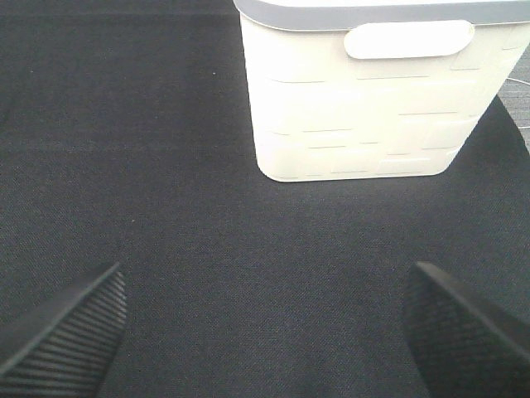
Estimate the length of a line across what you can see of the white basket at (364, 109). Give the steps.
Physical span ≈ 20.9 cm
Edge pixels: (248, 91), (497, 91)
Span in pixels = 497 - 248 = 249 px
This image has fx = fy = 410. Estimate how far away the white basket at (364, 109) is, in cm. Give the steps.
Depth = focal length · physical span / span in pixels = 410 · 20.9 / 249 = 34.4 cm
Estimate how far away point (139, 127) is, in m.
0.500
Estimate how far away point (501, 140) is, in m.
0.484
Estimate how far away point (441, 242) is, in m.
0.401
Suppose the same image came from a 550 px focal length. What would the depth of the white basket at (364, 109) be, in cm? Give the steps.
Depth = focal length · physical span / span in pixels = 550 · 20.9 / 249 = 46.2 cm
